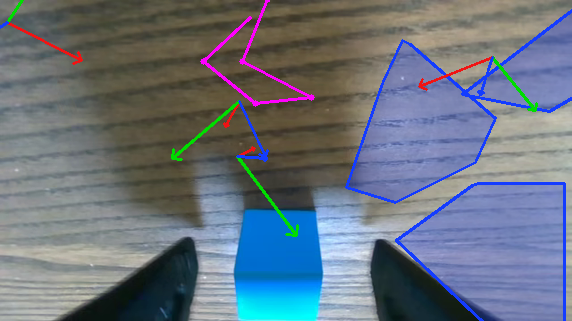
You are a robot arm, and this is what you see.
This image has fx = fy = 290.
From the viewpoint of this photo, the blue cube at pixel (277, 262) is 85 mm away.
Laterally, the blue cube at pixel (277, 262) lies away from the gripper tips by 2 mm left.
